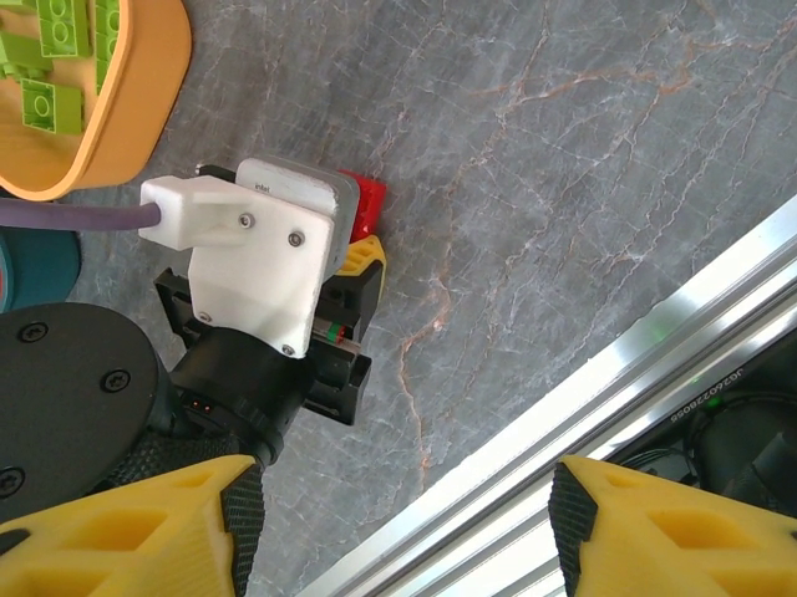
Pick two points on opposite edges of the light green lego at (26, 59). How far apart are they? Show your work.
Physical size ≈ 2.6 cm
Opposite edges: (26, 37), (26, 77)
Apparent size = 77 − 37 = 40 px
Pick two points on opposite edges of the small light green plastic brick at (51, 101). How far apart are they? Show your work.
Physical size ≈ 3.1 cm
Opposite edges: (50, 132), (52, 84)
Apparent size = √((52 − 50)² + (132 − 84)²) = 48 px
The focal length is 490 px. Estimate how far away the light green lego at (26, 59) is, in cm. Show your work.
Distance = focal length × physical size ÷ apparent size = 490 × 2.6 ÷ 40 = 31.9 cm
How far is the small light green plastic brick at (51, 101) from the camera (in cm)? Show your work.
Distance = focal length × physical size ÷ apparent size = 490 × 3.1 ÷ 48 = 31.6 cm
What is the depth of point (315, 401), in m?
0.244
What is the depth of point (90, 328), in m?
0.121
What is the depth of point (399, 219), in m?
0.294
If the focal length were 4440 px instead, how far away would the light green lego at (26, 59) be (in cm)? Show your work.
Distance = focal length × physical size ÷ apparent size = 4440 × 2.6 ÷ 40 = 288.6 cm
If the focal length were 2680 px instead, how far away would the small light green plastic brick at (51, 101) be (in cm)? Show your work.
Distance = focal length × physical size ÷ apparent size = 2680 × 3.1 ÷ 48 = 173.1 cm
